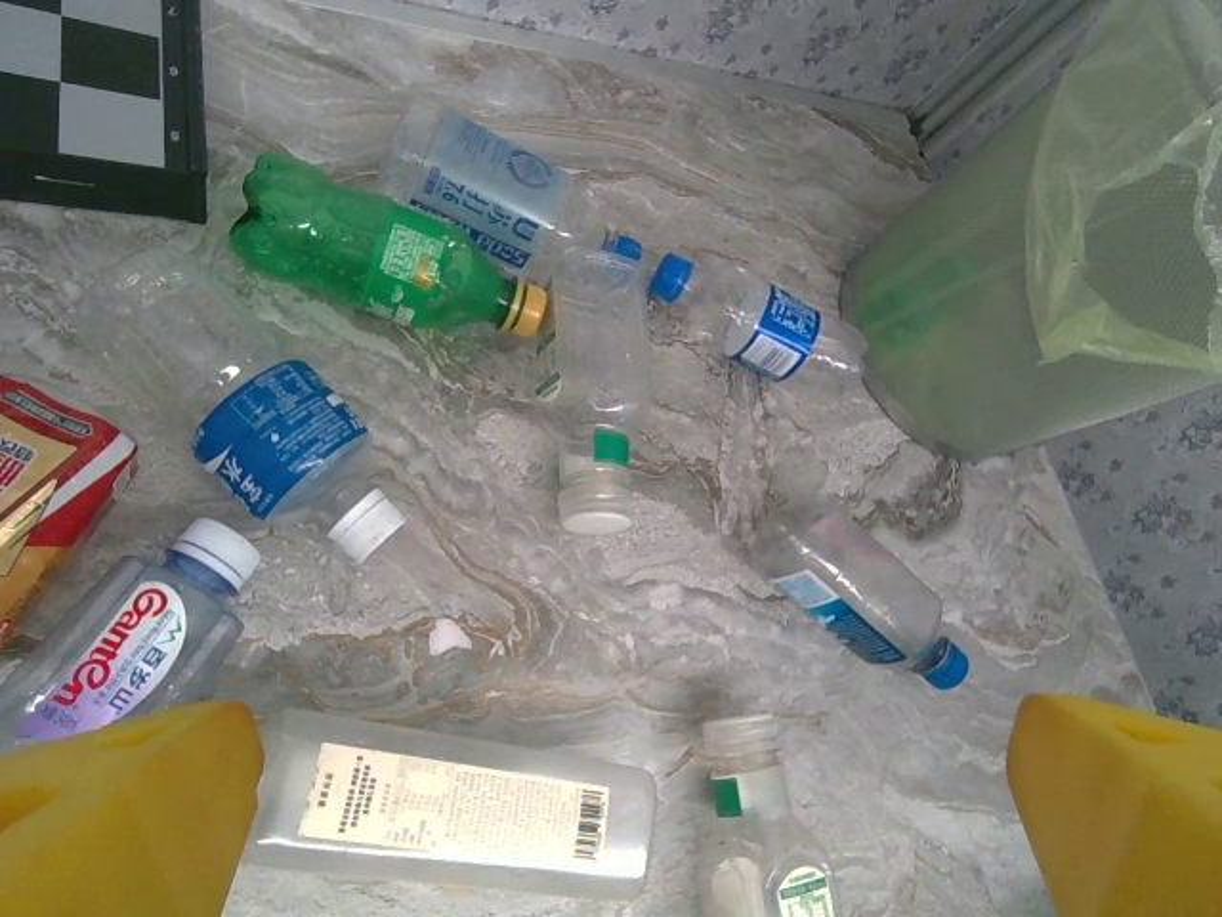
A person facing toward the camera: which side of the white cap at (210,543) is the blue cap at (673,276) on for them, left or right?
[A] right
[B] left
[B]
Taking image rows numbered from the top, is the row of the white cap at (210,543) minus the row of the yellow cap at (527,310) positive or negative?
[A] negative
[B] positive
[B]
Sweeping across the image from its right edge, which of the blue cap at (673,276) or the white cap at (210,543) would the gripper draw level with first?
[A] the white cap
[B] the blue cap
[B]
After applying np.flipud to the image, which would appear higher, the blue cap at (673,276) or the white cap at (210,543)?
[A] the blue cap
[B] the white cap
[B]
